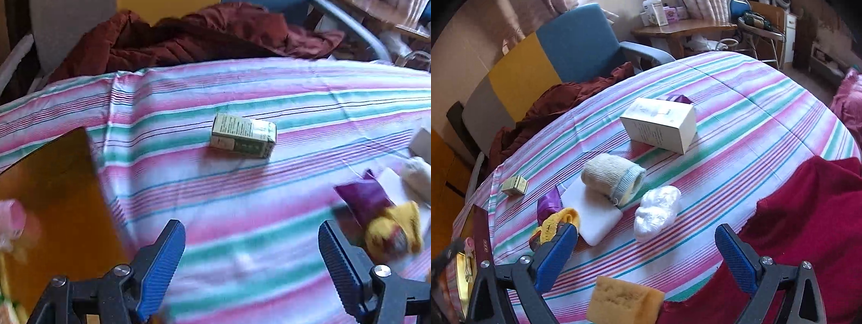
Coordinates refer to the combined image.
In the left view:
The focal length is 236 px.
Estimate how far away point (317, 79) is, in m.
0.392
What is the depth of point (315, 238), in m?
0.228
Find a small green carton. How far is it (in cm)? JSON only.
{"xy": [243, 136], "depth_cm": 25.4}
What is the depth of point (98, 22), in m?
0.598
